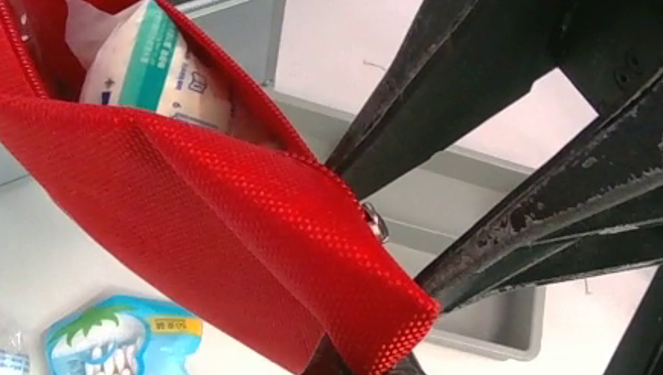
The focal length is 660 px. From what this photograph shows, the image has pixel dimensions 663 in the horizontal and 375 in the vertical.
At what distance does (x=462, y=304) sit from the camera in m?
0.15

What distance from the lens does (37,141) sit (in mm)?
129

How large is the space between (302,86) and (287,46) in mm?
37

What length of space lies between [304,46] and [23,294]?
0.890 feet

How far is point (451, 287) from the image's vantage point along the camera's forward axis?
5.41 inches

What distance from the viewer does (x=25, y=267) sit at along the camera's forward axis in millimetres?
418

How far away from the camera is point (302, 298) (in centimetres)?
10.5

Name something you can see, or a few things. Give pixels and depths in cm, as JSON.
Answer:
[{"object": "red woven zip pouch", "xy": [182, 205], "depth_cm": 12.1}]

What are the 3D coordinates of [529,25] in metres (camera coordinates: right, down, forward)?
(0.045, -0.037, 0.151)

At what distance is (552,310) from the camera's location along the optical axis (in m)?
0.47

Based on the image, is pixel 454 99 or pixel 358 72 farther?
pixel 358 72

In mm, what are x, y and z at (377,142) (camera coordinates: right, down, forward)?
(11, -10, 152)

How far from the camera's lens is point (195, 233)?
12.4 cm

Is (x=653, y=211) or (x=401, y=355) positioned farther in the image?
(x=653, y=211)

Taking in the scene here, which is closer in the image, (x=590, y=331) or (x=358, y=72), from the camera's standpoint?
(x=590, y=331)

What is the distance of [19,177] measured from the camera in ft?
1.43

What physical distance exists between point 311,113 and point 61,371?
230 mm

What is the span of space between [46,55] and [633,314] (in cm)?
44.4
